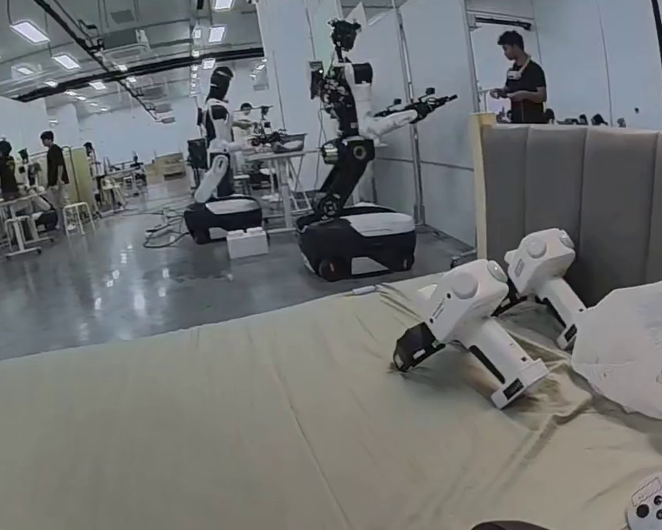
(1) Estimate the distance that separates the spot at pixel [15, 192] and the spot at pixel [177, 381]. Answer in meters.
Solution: The distance is about 6.206 meters.
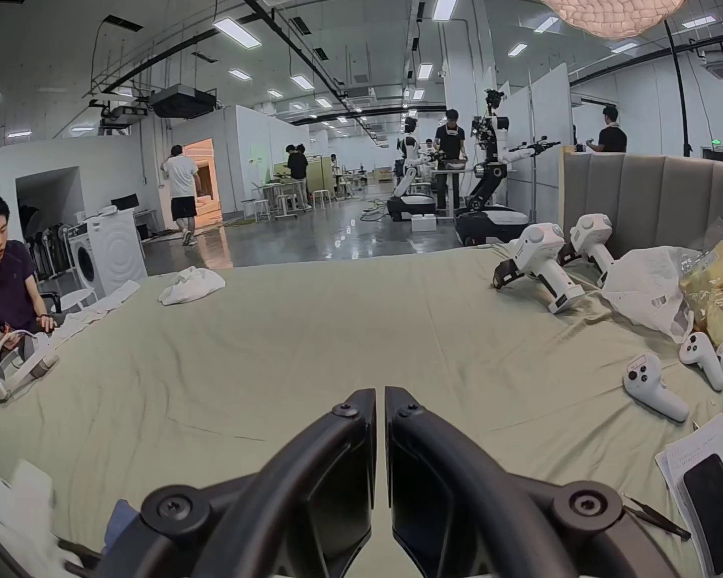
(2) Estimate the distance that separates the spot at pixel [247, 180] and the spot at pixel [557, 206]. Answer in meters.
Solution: The distance is about 6.506 meters.
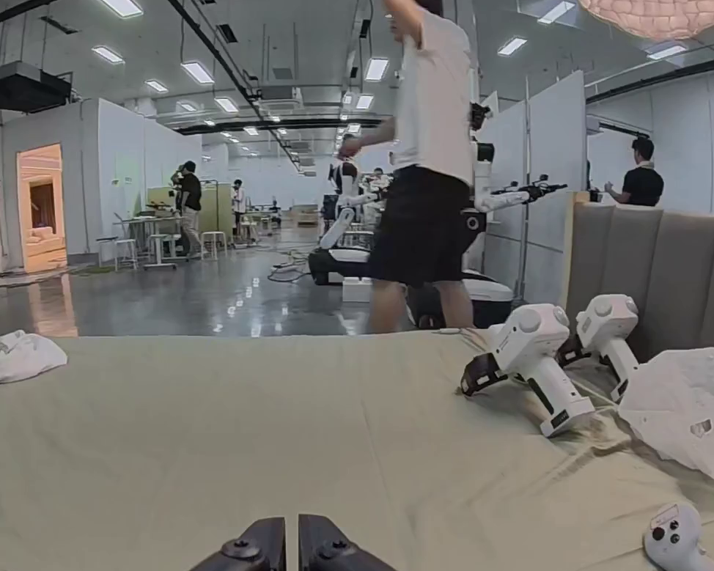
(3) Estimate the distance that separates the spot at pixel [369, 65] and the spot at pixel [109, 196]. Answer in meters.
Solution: The distance is about 4.867 meters.
